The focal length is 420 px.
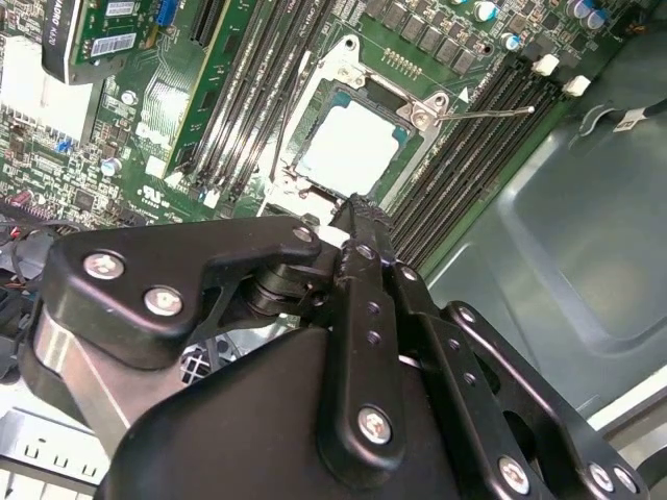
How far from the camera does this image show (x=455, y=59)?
0.21 meters

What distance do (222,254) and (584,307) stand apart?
0.475ft

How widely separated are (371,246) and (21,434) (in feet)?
0.89

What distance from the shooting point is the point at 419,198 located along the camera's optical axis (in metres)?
0.25

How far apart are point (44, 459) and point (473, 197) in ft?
1.07

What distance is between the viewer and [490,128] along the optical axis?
0.741 ft

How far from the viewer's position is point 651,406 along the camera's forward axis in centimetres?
12.2

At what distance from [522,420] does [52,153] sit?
0.910ft

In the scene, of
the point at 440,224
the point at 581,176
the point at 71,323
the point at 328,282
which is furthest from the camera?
the point at 440,224

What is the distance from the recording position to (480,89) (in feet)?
0.71

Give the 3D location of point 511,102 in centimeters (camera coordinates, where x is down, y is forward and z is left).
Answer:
(-7.7, 21.8, -9.5)

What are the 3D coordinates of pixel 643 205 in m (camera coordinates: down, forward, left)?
(-0.017, 0.159, -0.122)

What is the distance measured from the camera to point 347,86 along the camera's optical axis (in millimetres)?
217

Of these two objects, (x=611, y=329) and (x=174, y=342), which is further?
(x=611, y=329)

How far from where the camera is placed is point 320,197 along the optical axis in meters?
0.25

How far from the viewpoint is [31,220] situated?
0.27 meters

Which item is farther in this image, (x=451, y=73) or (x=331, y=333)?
(x=451, y=73)

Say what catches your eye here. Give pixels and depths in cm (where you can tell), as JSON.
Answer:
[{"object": "thin wire locking lever", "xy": [491, 113]}, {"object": "cpu", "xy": [349, 146], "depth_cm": 22.8}]
